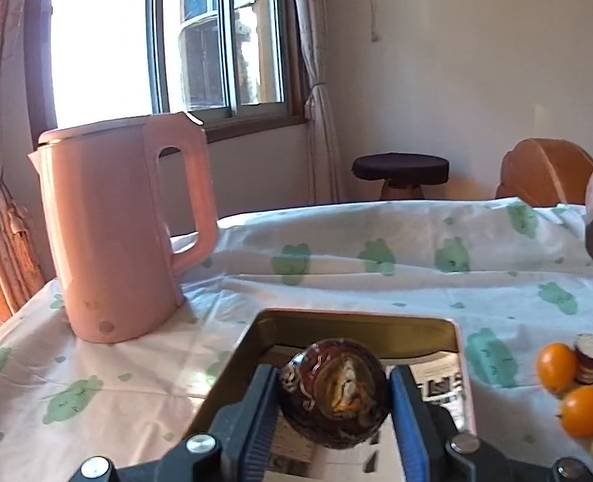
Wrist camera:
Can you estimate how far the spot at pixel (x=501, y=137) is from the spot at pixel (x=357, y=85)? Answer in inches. The distance is about 41.8 inches.
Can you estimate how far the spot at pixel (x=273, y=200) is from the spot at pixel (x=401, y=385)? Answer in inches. The distance is about 78.2 inches.
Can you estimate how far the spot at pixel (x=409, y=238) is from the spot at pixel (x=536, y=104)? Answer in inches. The distance is about 90.7 inches.
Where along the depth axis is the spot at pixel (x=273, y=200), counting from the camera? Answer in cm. Around 205.8 centimeters.
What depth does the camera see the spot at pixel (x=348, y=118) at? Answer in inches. The camera is 98.5 inches from the spot at pixel (x=348, y=118).
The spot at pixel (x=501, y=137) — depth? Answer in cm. Roughly 211.9 centimeters from the viewpoint.
